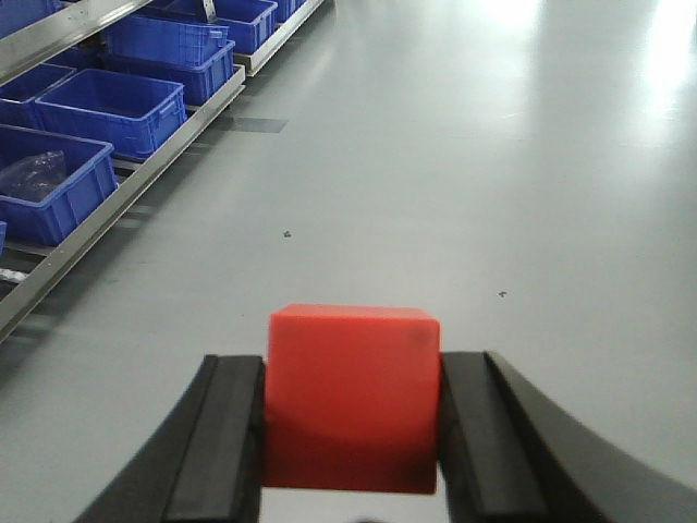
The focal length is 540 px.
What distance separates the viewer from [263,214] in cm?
191.1

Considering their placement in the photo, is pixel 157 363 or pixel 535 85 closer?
pixel 157 363

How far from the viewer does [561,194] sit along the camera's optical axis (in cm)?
195.1

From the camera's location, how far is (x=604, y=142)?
2.25 meters

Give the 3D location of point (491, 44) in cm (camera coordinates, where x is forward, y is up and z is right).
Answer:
(326.4, 119.5, 85.1)

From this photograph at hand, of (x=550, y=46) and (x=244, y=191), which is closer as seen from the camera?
(x=244, y=191)

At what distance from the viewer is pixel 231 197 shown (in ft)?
6.52

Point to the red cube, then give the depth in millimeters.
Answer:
(353, 394), 111 millimeters

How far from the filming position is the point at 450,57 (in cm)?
309.9

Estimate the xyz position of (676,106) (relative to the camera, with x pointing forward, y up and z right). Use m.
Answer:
(2.498, 0.626, 1.498)

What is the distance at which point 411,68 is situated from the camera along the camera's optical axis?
2.99 metres

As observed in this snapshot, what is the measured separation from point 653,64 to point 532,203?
5.365 ft

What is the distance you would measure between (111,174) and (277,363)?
64.93 inches

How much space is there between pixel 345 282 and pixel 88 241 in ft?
2.43

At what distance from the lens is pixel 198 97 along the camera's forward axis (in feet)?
7.04

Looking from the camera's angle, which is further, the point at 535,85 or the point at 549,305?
the point at 535,85

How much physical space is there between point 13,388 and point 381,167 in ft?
4.69

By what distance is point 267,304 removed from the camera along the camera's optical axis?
1.55 meters
